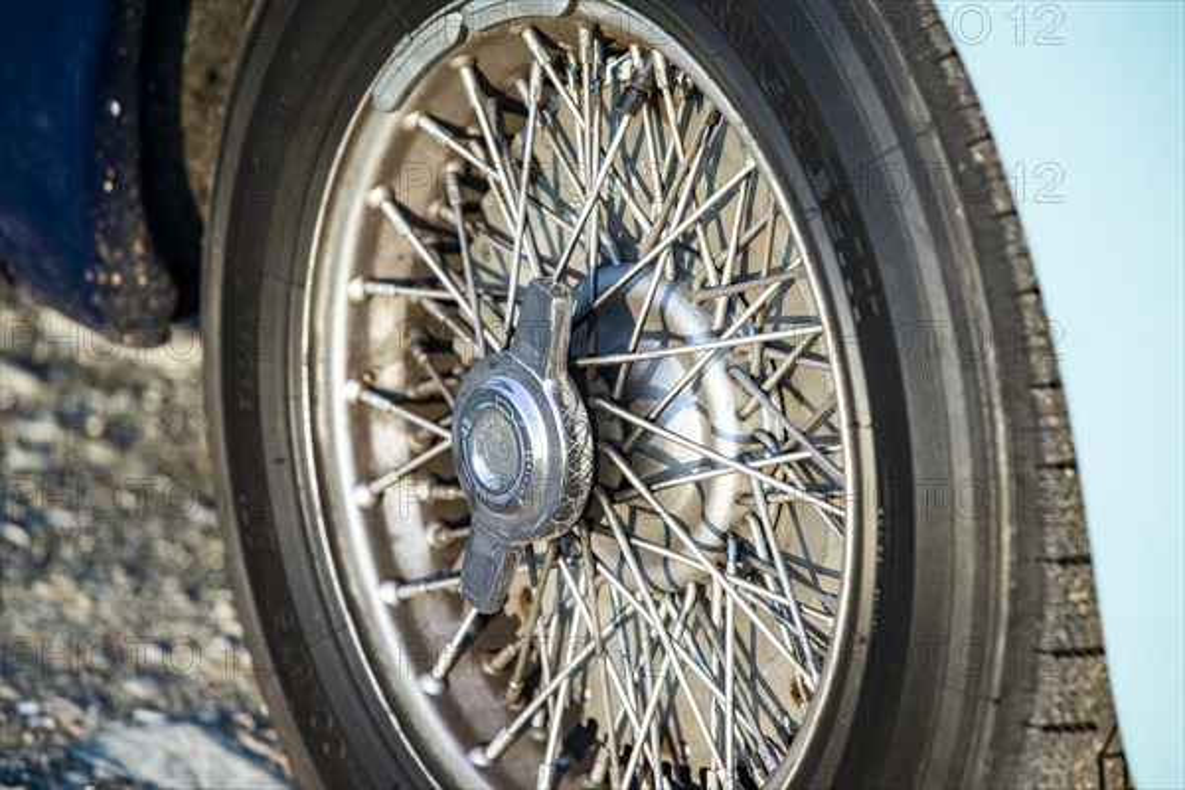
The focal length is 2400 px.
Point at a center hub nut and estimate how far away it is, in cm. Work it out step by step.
Position in the image: (520, 447)
Edges: (488, 613), (548, 285)
Span in pixels = √((548 - 488)² + (613 - 285)²) = 333 px
True span ≈ 16.5 cm
Distance from the camera = focal length × true span / span in pixels = 2400 × 16.5 / 333 = 118.9 cm
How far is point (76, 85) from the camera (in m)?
1.417
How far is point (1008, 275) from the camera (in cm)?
98.7
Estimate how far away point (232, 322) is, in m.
1.389
